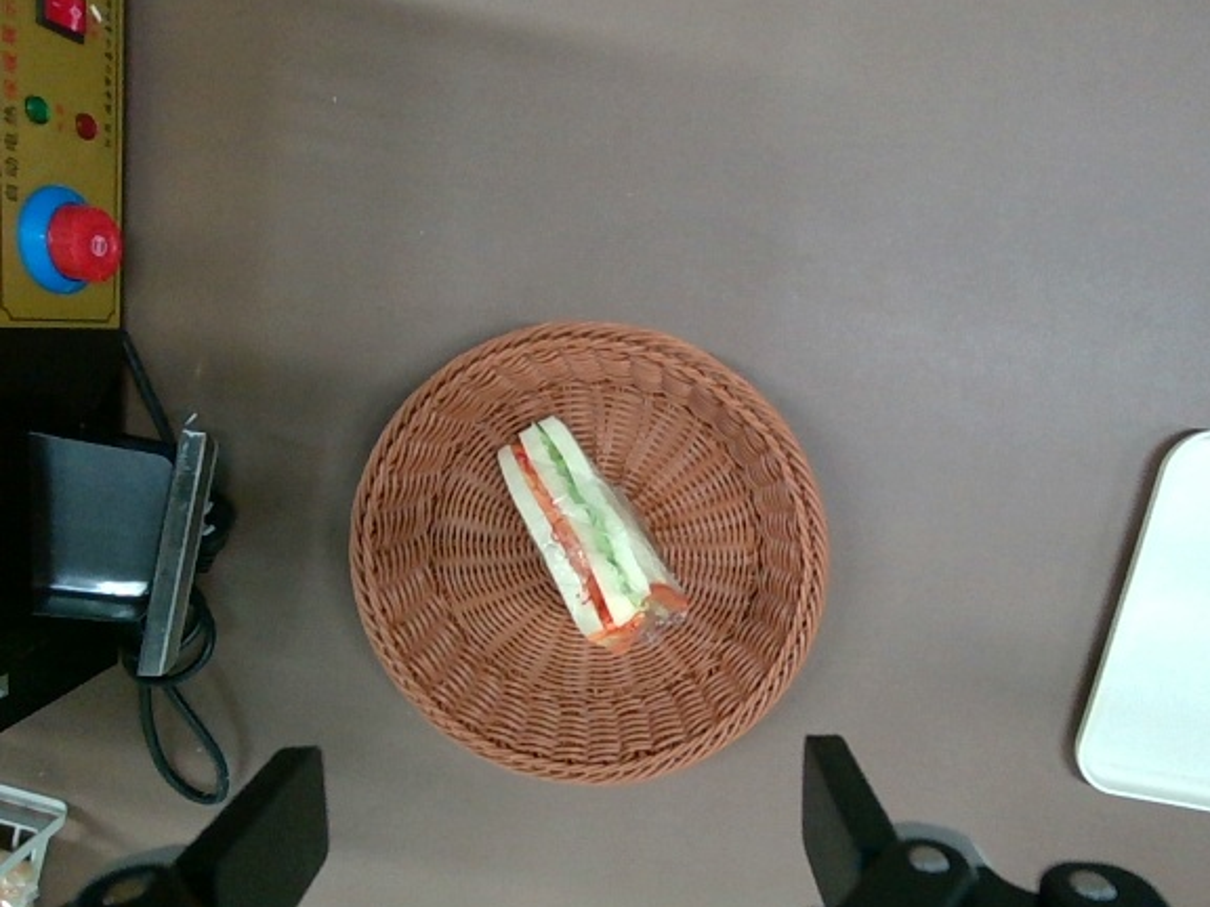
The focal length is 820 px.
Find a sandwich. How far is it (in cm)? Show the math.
Position in the image: (585, 536)
Endpoints: (546, 559), (627, 507)
Span in the image = sqrt((627 - 546)^2 + (559 - 507)^2) = 96 px
Actual span ≈ 5.5 cm
Distance from the camera = focal length * actual span / span in the image = 820 * 5.5 / 96 = 47.0 cm
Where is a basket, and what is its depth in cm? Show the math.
Position in the image: (452, 658)
Endpoints: (349, 553), (826, 553)
Span in the image = 826 - 349 = 477 px
Actual span ≈ 29.3 cm
Distance from the camera = focal length * actual span / span in the image = 820 * 29.3 / 477 = 50.4 cm
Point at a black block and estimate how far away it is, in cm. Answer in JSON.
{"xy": [95, 553], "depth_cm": 47.7}
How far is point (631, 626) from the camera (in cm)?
43.3
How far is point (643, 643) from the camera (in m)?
0.559
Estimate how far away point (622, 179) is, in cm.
51.4
